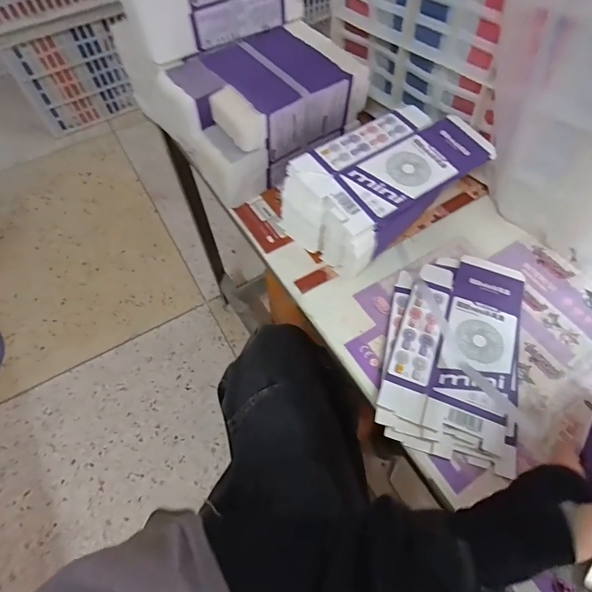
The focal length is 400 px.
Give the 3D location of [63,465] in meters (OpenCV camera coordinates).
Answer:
(-0.608, 0.444, 1.043)

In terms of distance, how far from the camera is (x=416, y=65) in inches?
20.25

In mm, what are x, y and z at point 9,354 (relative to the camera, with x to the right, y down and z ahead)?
(-861, 176, 1197)

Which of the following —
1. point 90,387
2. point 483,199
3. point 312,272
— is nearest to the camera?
point 312,272

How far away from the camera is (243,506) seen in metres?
0.453

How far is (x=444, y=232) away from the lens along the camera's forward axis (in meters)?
0.511

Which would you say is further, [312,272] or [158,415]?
[158,415]

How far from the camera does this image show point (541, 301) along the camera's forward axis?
462 millimetres

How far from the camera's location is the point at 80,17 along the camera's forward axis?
144.9 cm

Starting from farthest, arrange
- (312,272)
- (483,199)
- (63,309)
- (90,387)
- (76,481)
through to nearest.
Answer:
(63,309), (90,387), (76,481), (483,199), (312,272)

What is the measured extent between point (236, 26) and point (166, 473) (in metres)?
0.985

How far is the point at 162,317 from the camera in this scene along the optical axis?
4.139 ft

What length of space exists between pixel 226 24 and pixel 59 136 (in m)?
1.545

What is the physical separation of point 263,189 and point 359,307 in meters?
0.217

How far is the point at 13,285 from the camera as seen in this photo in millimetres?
1327

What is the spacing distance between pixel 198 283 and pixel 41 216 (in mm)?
642

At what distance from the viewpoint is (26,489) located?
3.357ft

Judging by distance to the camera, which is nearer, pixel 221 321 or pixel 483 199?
pixel 483 199

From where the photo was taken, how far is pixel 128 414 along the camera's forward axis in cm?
110.8

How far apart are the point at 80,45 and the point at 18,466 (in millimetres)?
1469

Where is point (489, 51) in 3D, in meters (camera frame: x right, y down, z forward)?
(0.209, -0.265, 0.432)

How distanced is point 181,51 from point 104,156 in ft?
4.364

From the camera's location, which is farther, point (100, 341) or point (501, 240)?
point (100, 341)
